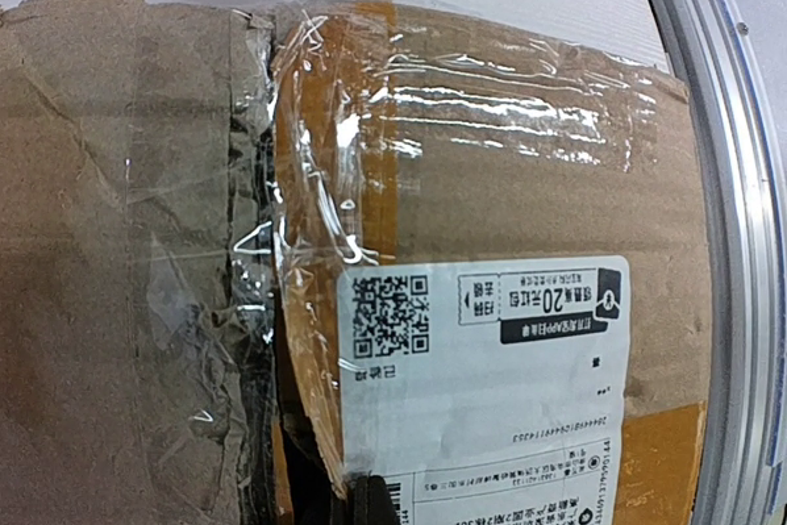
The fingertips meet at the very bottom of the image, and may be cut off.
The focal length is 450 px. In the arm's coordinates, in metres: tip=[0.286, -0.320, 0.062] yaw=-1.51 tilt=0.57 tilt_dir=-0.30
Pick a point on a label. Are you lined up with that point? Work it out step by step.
Label: at (484, 369)
Going straight down, the gripper lands at: (351, 499)
Gap right in the image ≈ 0.029 m
Gap up in the image ≈ 0.030 m
Image right, in the arm's axes = (cos(yaw), sin(yaw)) = (cos(-1.51), sin(-1.51)) = (0.061, -0.998)
Image up, in the arm's axes = (-sin(yaw), cos(yaw)) = (0.998, 0.061)
Move = gap right · image right + gap up · image up = 0.029 · (0.061, -0.998) + 0.030 · (0.998, 0.061) = (0.032, -0.027) m
Goal = tip + move = (0.286, -0.320) + (0.032, -0.027) = (0.318, -0.347) m
Length of the move = √(0.032² + (-0.027)²) = 0.042 m
Lined up (within 0.02 m)? 0.042 ≥ 0.02, so no
